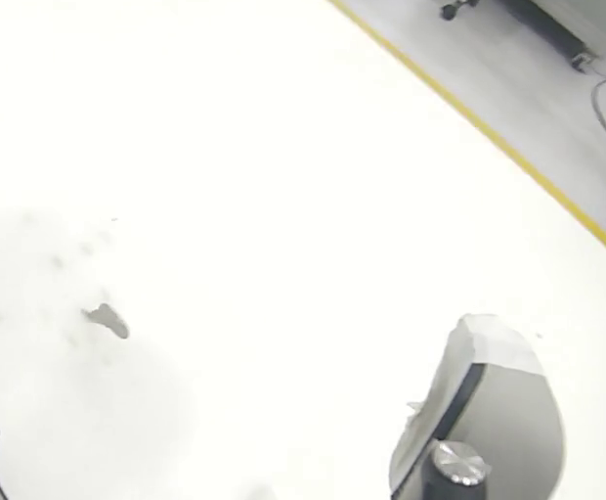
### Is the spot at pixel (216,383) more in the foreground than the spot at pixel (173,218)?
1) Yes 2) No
1

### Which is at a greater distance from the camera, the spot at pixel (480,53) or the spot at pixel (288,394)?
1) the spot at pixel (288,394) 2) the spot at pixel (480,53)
2

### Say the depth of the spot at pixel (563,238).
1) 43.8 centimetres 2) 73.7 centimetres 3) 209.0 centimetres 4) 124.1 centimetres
1

